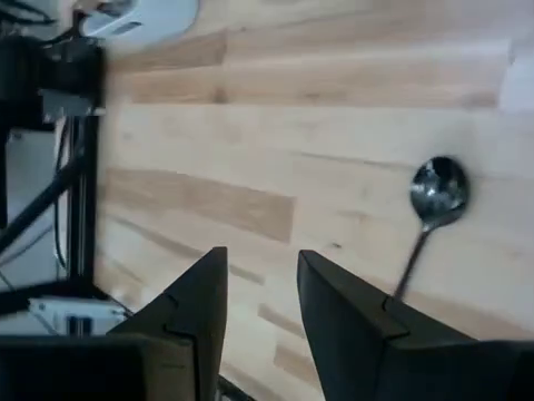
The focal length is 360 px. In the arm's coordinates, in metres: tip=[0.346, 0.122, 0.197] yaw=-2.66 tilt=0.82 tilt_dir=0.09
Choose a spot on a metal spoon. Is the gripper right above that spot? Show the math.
Metal spoon: at (438, 185)
Where the gripper would land: (447, 213)
Gap right in the image ≈ -0.005 m
Gap up in the image ≈ 0.019 m
Image right, in the arm's axes = (cos(yaw), sin(yaw)) = (cos(-2.66), sin(-2.66)) = (-0.886, -0.463)
Image up, in the arm's axes = (-sin(yaw), cos(yaw)) = (0.463, -0.886)
Move = gap right × image right + gap up × image up = -0.005 × (-0.886, -0.463) + 0.019 × (0.463, -0.886) = (0.013, -0.015) m
Target = tip + move = (0.346, 0.122) + (0.013, -0.015) = (0.359, 0.107) m
Length of the move = √(0.013² + (-0.015)²) = 0.01985 m
Lined up (within 0.02 m)? 0.01985 < 0.02, so yes
